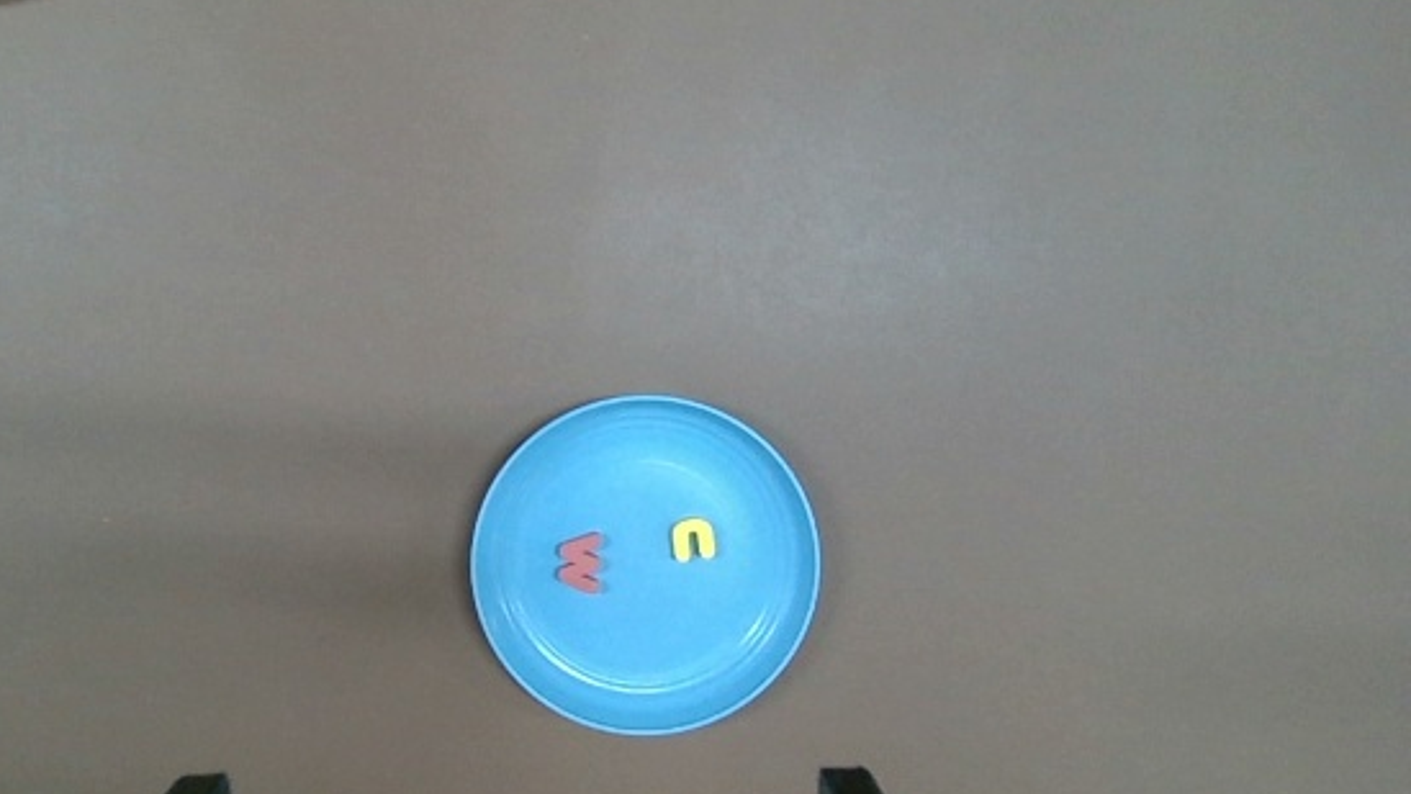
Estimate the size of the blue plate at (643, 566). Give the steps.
Actual size ≈ 19.7 cm
Edge pixels: (471, 565), (818, 565)
Size in pixels = 818 - 471 = 347 px
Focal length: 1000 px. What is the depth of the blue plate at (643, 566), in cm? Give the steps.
Distance from the camera = focal length * actual size / size in pixels = 1000 * 19.7 / 347 = 56.8 cm
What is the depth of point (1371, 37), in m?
0.549
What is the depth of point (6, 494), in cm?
58.8
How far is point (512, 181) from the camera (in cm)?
56.4
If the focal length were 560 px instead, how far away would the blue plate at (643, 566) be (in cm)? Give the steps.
Distance from the camera = focal length * actual size / size in pixels = 560 * 19.7 / 347 = 31.8 cm
